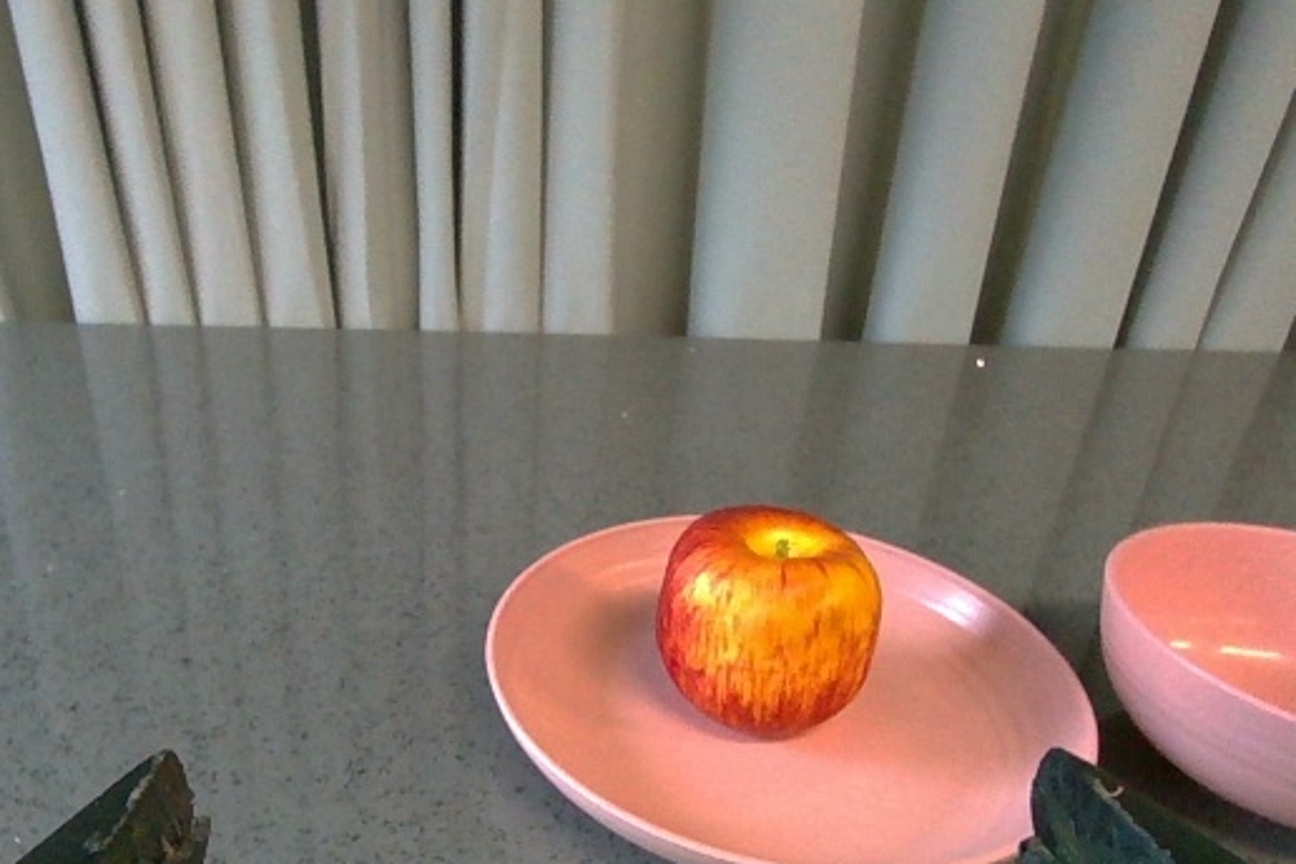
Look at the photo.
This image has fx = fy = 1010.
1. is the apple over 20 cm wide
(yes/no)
No
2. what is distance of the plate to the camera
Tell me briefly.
Estimated at 31.6 cm.
